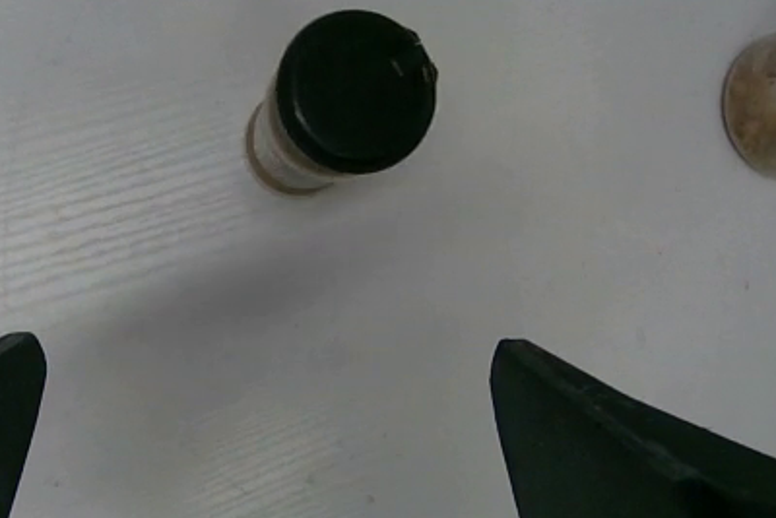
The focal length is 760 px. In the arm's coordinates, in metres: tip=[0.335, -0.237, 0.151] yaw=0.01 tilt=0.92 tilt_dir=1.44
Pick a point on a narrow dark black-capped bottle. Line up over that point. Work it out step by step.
Narrow dark black-capped bottle: at (342, 111)
Going straight down, the gripper lands at: (215, 320)
Error right in the image ~ 0.022 m
Error up in the image ~ 0.054 m
Image right, in the arm's axes = (cos(yaw), sin(yaw)) = (cos(0.01), sin(0.01)) = (1.000, 0.010)
Image up, in the arm's axes = (-sin(yaw), cos(yaw)) = (-0.010, 1.000)
Move = error right * image right + error up * image up = 0.022 * (1.000, 0.010) + 0.054 * (-0.010, 1.000) = (0.021, 0.054) m
New position = tip + move = (0.335, -0.237) + (0.021, 0.054) = (0.356, -0.183) m
Length of the move = sqrt(0.021**2 + 0.054**2) = 0.058 m
Lined up to begin with (within 0.02 m)? 0.058 >= 0.02, so no
